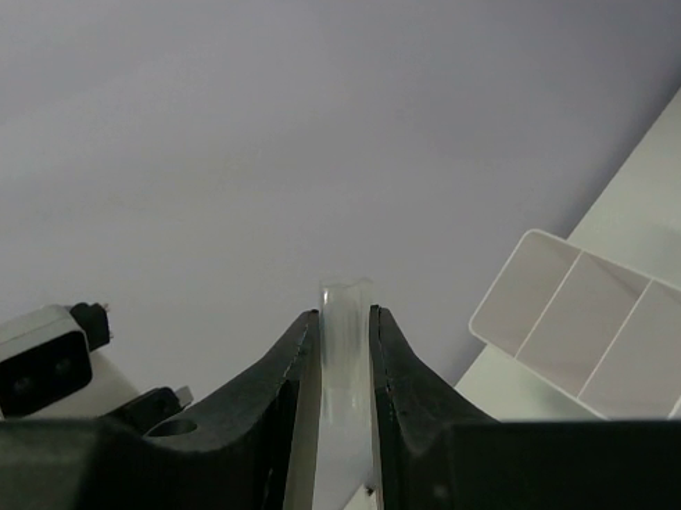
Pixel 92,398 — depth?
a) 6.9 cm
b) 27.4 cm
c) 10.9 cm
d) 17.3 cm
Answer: b
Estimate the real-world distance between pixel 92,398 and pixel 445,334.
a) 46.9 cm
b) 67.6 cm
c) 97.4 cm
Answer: a
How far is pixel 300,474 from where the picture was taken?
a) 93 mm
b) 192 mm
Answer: a
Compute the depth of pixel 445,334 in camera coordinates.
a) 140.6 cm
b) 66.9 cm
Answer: b
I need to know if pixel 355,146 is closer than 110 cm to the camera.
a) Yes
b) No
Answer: a
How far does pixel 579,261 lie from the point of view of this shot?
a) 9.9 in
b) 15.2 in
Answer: b
